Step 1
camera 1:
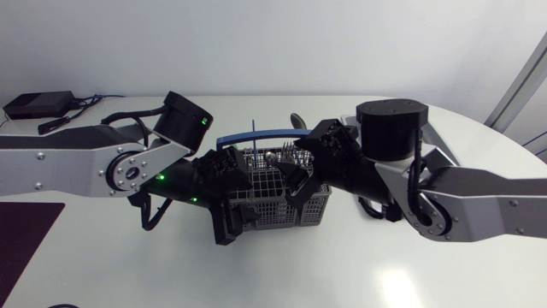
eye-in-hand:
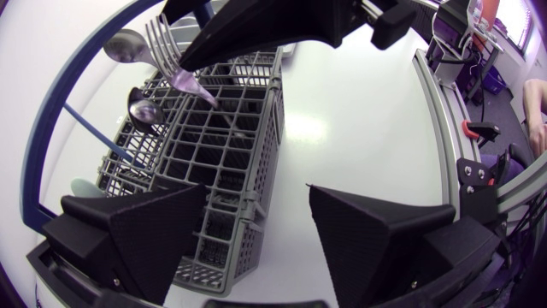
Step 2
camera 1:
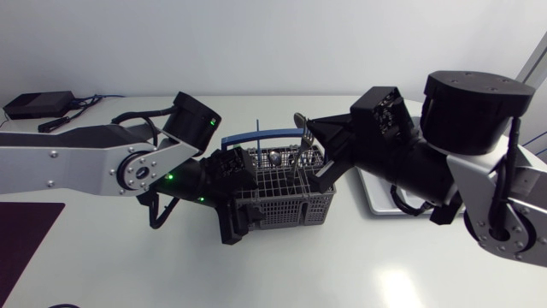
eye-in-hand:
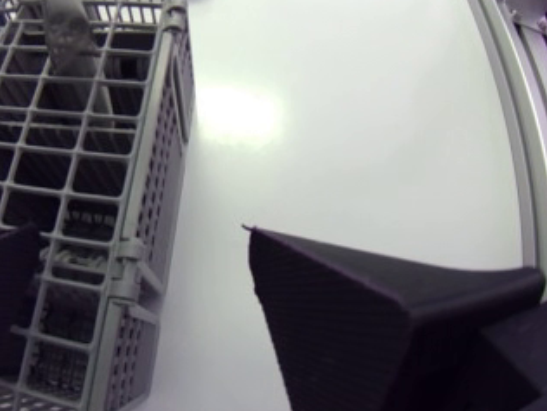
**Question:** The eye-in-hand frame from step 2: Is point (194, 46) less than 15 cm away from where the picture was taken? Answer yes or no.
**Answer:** no

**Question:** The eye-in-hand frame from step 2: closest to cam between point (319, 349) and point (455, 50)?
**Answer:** point (319, 349)

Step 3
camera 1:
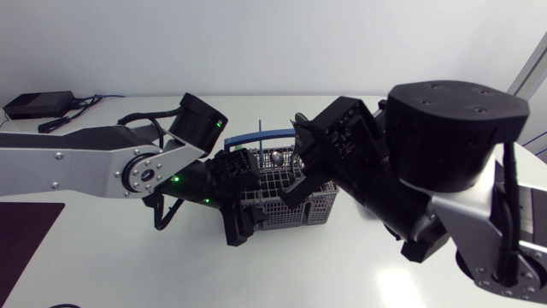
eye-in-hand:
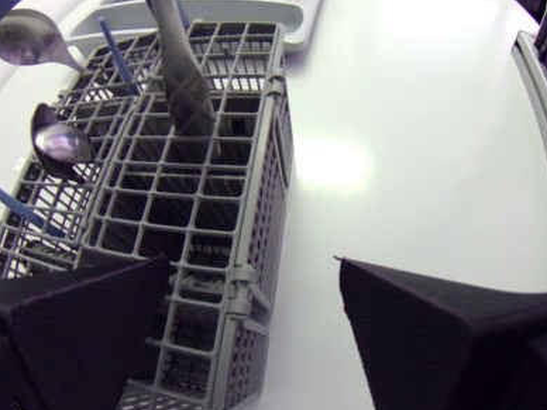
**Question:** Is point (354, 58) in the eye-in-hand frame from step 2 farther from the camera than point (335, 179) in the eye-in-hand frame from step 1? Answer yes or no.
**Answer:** yes

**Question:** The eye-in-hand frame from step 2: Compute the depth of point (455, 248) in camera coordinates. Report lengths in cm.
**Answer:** approx. 25.2 cm

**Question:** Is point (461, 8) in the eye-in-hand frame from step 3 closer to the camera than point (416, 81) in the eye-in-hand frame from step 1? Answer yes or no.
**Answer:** no

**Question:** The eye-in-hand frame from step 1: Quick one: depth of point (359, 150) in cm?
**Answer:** approx. 24.4 cm

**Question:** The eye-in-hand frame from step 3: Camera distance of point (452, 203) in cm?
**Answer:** approx. 23.6 cm

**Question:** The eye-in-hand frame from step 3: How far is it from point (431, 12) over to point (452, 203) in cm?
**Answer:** approx. 31.1 cm

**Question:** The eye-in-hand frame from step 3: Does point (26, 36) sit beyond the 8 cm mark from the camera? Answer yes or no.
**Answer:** yes

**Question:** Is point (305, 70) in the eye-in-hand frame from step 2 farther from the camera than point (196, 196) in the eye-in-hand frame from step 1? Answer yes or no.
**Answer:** yes

